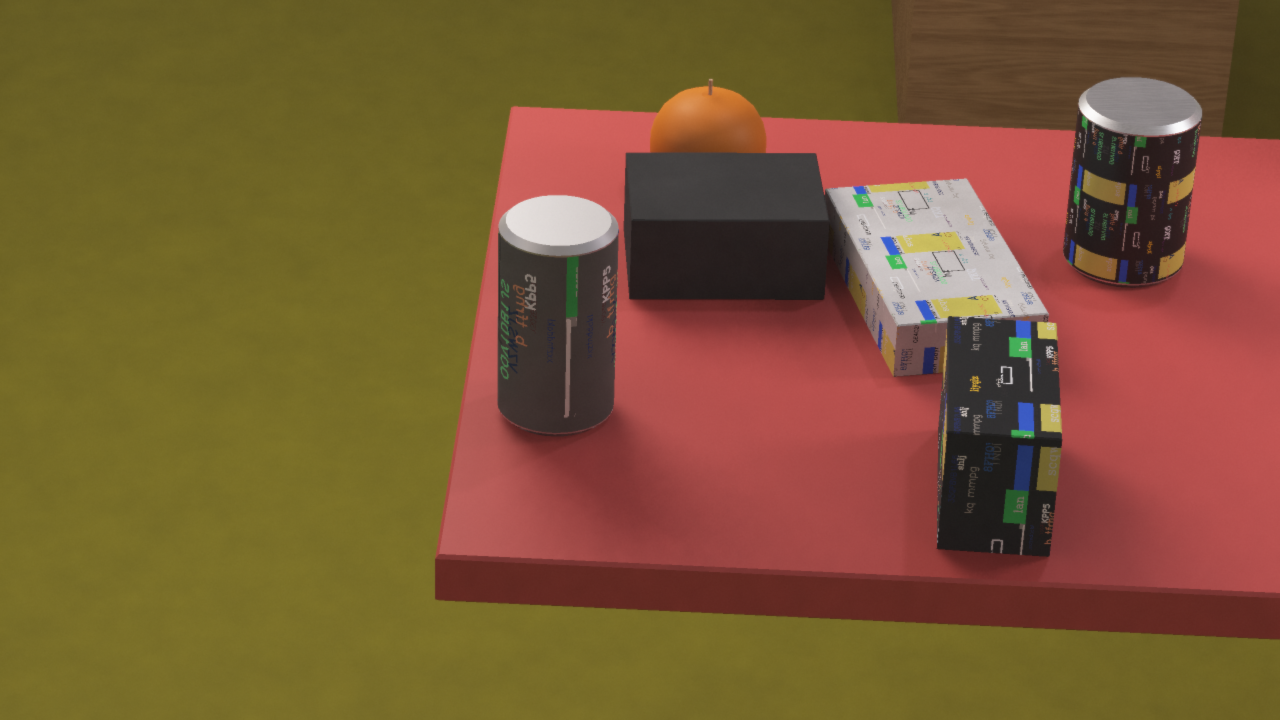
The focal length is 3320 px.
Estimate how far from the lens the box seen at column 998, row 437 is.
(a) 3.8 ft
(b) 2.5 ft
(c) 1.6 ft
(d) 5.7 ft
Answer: d
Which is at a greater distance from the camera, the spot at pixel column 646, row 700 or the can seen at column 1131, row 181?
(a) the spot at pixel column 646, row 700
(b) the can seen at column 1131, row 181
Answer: a
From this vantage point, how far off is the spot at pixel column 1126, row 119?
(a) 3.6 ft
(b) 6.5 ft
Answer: b
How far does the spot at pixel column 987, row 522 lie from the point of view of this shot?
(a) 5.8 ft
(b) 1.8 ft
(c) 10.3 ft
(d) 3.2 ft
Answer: a
